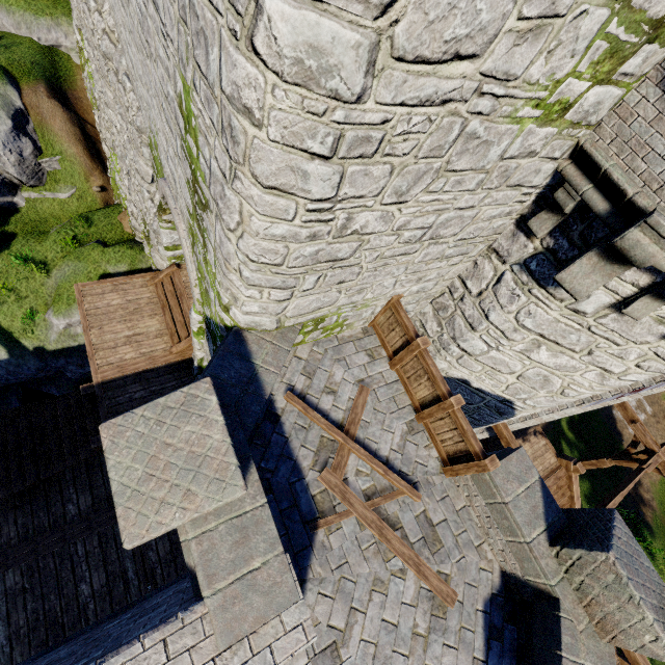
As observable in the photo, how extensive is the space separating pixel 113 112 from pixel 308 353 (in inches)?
392

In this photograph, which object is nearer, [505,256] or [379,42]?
[379,42]

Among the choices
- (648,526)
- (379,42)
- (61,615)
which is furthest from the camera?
(648,526)

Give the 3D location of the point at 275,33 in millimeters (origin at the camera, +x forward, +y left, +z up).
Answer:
(2080, 354, 1869)

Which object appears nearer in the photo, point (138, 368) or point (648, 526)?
point (138, 368)

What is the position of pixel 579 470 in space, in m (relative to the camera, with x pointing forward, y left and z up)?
(12.73, -9.45, -5.27)

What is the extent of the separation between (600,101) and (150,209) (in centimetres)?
1041

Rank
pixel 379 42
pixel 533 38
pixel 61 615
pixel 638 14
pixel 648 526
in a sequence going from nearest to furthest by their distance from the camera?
pixel 379 42
pixel 533 38
pixel 638 14
pixel 61 615
pixel 648 526

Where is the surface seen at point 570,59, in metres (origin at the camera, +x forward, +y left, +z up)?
(2.94, -2.11, 2.41)

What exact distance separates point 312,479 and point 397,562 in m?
1.91

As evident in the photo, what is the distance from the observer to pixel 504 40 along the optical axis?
97.7 inches

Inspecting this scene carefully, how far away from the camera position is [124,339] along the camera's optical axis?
9.49m

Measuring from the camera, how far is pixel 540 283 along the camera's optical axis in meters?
5.56

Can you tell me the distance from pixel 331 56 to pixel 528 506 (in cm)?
656

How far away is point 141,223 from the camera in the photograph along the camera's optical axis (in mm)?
11016

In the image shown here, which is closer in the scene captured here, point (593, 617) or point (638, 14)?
point (638, 14)

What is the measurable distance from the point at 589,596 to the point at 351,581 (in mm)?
3467

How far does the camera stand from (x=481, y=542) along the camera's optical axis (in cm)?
605

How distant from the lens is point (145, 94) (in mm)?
6734

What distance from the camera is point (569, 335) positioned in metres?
5.99

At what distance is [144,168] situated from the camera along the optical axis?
9.32 metres

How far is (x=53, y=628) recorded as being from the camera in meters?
7.97

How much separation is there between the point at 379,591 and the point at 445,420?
2.94 metres
